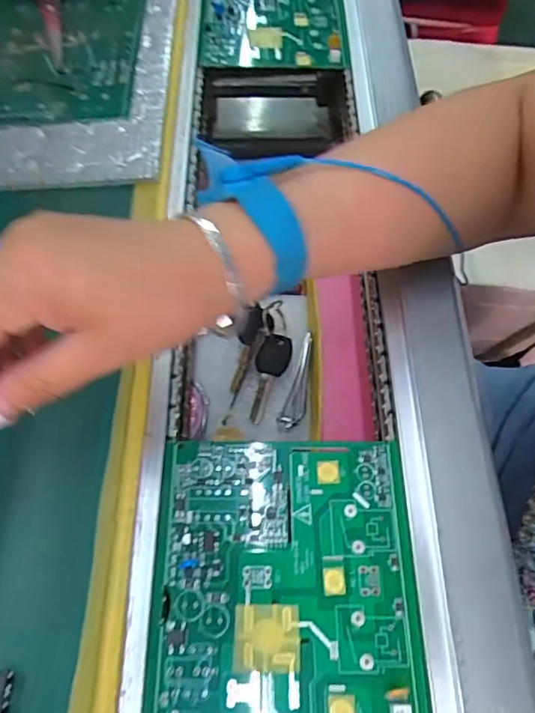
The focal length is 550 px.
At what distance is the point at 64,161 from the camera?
0.372m

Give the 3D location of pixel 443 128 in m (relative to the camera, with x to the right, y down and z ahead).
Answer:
(0.095, -0.123, 0.294)

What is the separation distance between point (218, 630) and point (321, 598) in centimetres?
5.1

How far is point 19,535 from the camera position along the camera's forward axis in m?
0.263

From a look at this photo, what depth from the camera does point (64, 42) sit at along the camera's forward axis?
1.414 ft

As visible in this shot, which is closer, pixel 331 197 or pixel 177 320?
pixel 177 320

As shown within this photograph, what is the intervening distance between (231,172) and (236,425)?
192 millimetres

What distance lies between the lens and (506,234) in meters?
0.330

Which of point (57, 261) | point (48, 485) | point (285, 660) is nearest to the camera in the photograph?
point (57, 261)

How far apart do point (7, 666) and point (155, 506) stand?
9.1cm

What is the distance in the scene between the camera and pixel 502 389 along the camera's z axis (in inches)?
18.54

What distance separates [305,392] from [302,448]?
9.4 centimetres

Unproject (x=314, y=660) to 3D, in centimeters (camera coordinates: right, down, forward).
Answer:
(2.1, 13.9, 24.9)

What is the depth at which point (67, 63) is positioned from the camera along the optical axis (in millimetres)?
418

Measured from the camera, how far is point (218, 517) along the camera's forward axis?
27.8 cm

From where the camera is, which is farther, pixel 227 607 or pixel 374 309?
pixel 374 309

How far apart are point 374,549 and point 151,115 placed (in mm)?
321

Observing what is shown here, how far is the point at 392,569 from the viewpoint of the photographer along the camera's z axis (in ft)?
0.875

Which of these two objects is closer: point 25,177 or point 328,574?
point 328,574

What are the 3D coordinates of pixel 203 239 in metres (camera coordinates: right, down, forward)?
(-0.026, -0.048, 0.223)

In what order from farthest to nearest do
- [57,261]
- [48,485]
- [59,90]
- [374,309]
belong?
[59,90] → [374,309] → [48,485] → [57,261]

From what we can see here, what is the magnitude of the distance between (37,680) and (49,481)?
0.088 m

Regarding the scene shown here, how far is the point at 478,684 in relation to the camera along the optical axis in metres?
0.235
